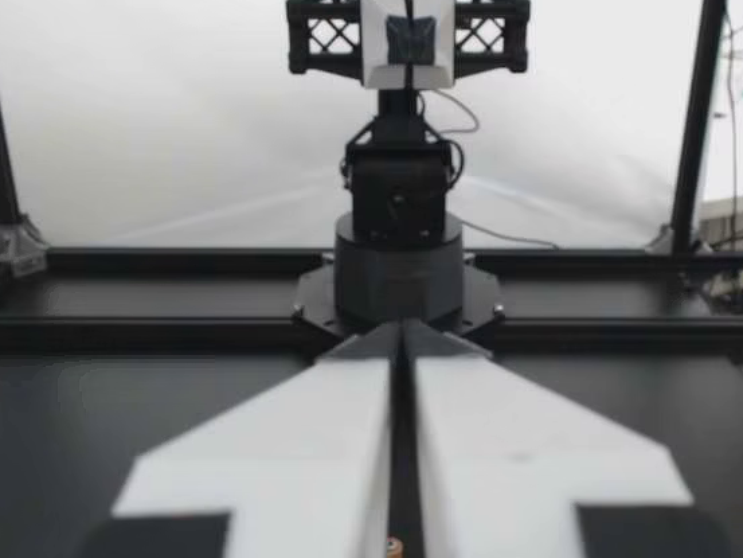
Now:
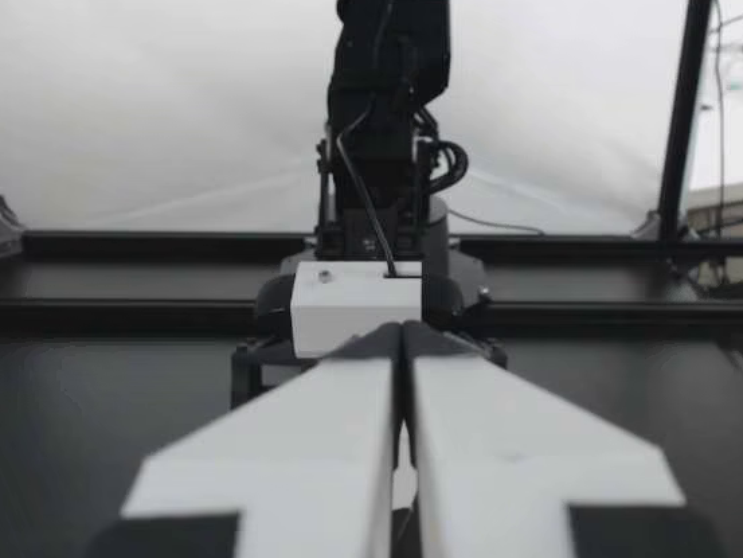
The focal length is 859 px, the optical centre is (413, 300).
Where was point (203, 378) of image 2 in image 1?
[224, 396]
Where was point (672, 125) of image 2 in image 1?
[684, 140]
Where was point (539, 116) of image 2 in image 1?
[552, 131]
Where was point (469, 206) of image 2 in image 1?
[485, 220]
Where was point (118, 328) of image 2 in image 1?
[141, 346]
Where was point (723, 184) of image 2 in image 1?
[736, 195]
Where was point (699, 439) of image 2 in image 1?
[710, 456]
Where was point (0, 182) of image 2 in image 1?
[24, 200]
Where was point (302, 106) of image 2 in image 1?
[319, 124]
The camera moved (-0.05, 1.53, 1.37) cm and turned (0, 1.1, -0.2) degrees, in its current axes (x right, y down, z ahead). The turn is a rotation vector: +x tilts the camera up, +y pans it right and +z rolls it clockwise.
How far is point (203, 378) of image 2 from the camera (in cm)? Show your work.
Match in image 1: (224, 396)
Lens distortion: small
Corrected for the turn = (224, 396) rotated by (0, -1.1, 0.2) degrees = (206, 396)
Parallax in y = 396 - 378 = 18 px
Pixels from centre = 396 - 300 = 96 px
Depth = (focal length * move down - pixels from centre * move ahead) / parallax = (859 * 1.53 - 96 * 1.37) / 18 = (1314.27 - 131.52) / 18 = 1182.75 / 18 = 65.7 cm
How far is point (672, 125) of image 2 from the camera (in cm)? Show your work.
Match in image 1: (684, 140)
Lens distortion: small
Corrected for the turn = (684, 140) rotated by (0, -1.1, 0.2) degrees = (667, 142)
Parallax in y = 142 - 125 = 17 px
Pixels from centre = 142 - 300 = -158 px
Depth = (focal length * move down - pixels from centre * move ahead) / parallax = (859 * 1.53 - (-158) * 1.37) / 17 = (1314.27 - (-216.46)) / 17 = 1530.73 / 17 = 90.0 cm
